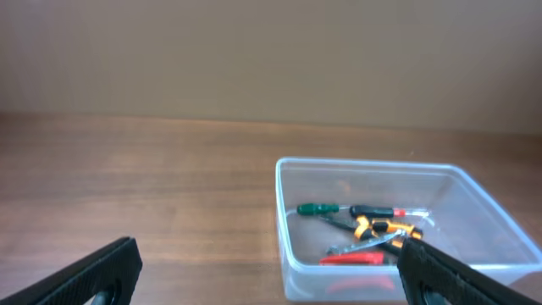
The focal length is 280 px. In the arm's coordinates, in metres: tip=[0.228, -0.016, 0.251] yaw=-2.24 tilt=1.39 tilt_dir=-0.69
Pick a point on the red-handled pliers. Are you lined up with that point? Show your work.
Red-handled pliers: pixel (356, 257)
Where the gripper would land if it went straight down: below the picture
Offset right in the picture: about 0.150 m
Offset up in the picture: about 0.166 m
Picture right, in the arm's axes = (cos(yaw), sin(yaw)) = (cos(-2.24), sin(-2.24)) = (-0.620, -0.784)
Picture up, in the arm's axes = (-sin(yaw), cos(yaw)) = (0.784, -0.620)
Move = offset right * picture right + offset up * picture up = 0.150 * (-0.620, -0.784) + 0.166 * (0.784, -0.620) = (0.037, -0.221) m
New position = tip + move = (0.228, -0.016) + (0.037, -0.221) = (0.265, -0.237) m
Distance to move = sqrt(0.037^2 + (-0.221)^2) = 0.224 m
Lined up (within 0.02 m)? 0.224 >= 0.02, so no
